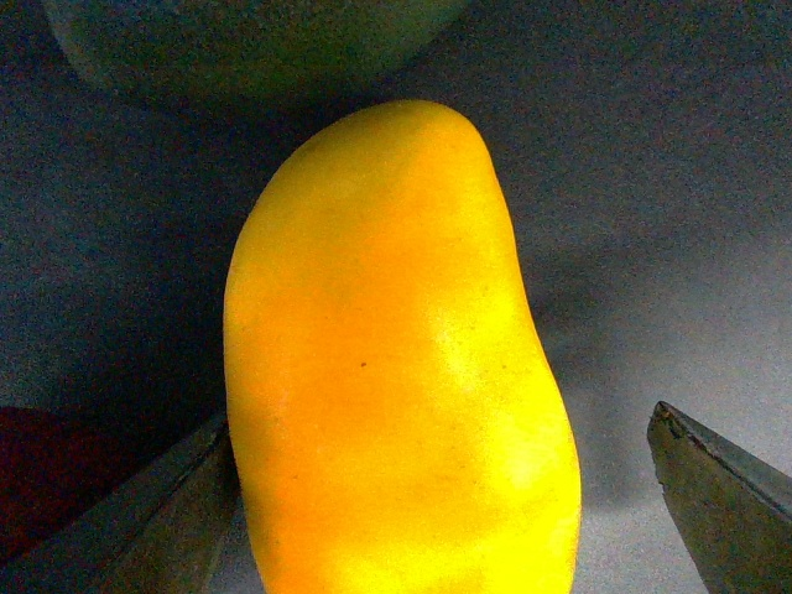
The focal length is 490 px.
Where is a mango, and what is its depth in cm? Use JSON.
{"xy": [396, 370], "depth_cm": 7.1}
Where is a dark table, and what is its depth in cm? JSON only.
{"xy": [692, 249], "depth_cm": 12.1}
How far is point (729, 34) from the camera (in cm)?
12.3
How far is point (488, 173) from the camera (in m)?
0.08
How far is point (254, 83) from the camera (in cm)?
9.3
